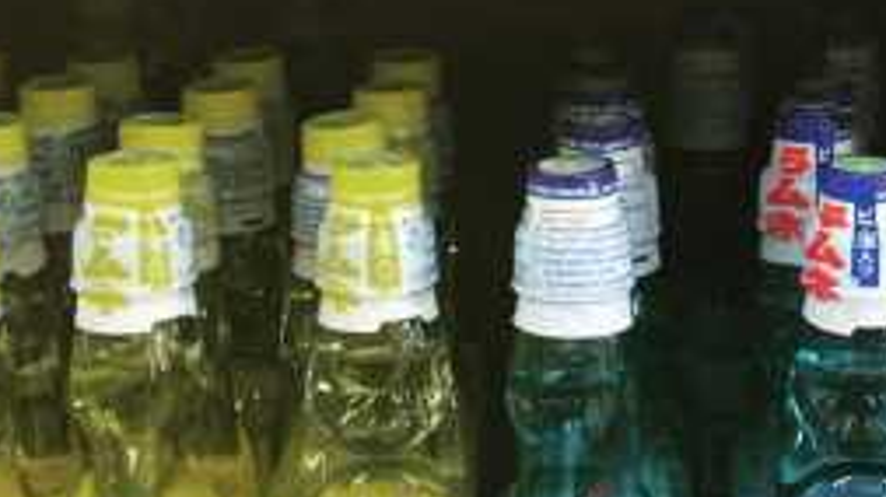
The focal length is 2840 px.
Question: The bottle cap at column 572, row 253 — how long is it in cm? Roughly is fine.
Answer: approx. 5 centimetres

Question: What gripper opening do I need for the bottle cap at column 572, row 253 in cm? Roughly is fine.
Answer: approx. 3 centimetres

Question: I'd like to know the distance between the yellow soda bottle at column 295, row 355 and the blue soda bottle at column 768, row 376. [cm] Roughly is fine.
Answer: approx. 14 centimetres

